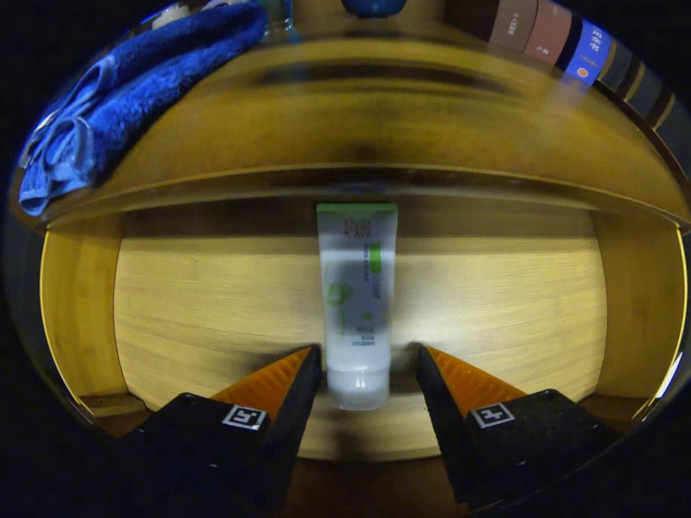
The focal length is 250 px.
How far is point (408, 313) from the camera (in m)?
0.156
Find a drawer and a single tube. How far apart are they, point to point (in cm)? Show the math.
Drawer: pixel (181, 304), depth ≈ 15.2 cm
Single tube: pixel (357, 289), depth ≈ 13.8 cm
Offset across the image ≈ 14.3 cm
Depth offset = 15.2 − 13.8 = 1.4 cm
Straight-line distance = √(offset across the image² + depth offset²) = √(14.3² + 1.4²) = 14.4 cm
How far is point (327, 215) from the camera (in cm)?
14.1
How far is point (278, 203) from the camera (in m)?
0.173
